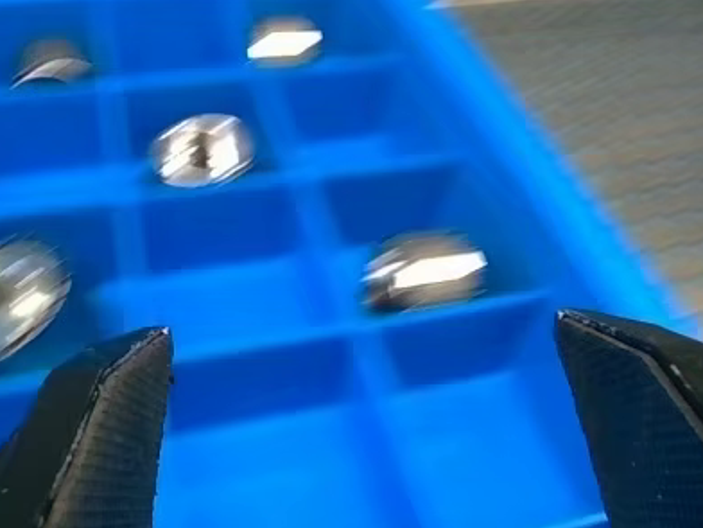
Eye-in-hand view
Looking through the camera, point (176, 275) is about 9 in away.
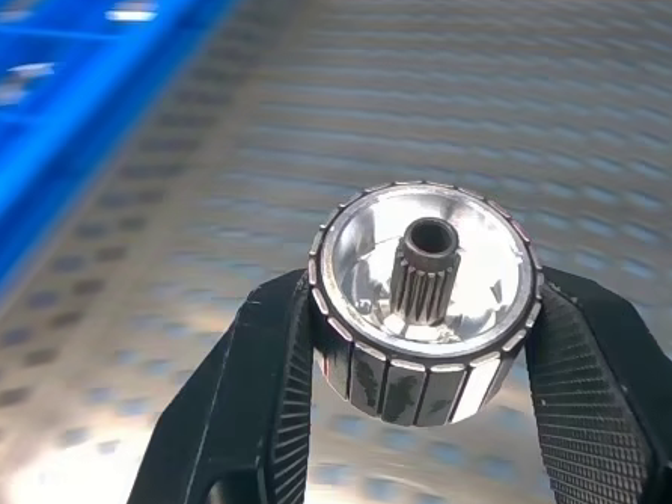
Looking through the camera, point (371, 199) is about 4 in away.
